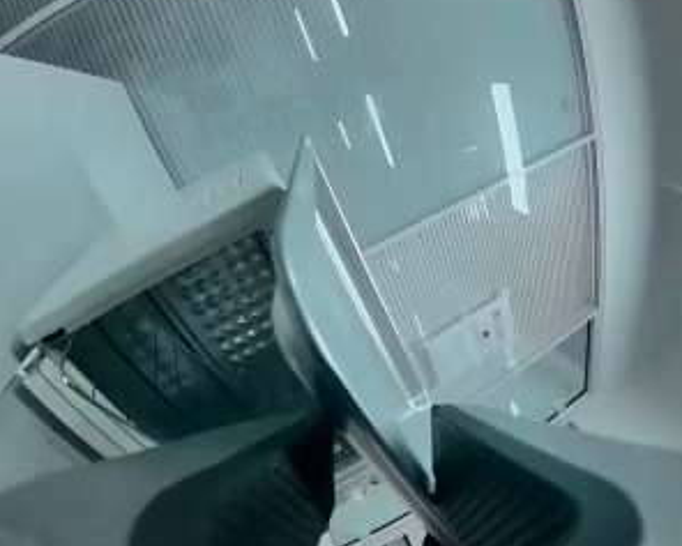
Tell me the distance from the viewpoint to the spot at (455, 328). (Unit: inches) 57.4 inches.
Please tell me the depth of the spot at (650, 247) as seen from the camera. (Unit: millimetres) 1724 millimetres or so.
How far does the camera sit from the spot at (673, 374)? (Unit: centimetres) Somewhere near 204.4 centimetres.
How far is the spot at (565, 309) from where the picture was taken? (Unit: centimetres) The camera is 166.1 centimetres from the spot at (565, 309).
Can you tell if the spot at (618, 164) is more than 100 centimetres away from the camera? yep
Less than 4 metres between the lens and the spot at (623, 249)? yep
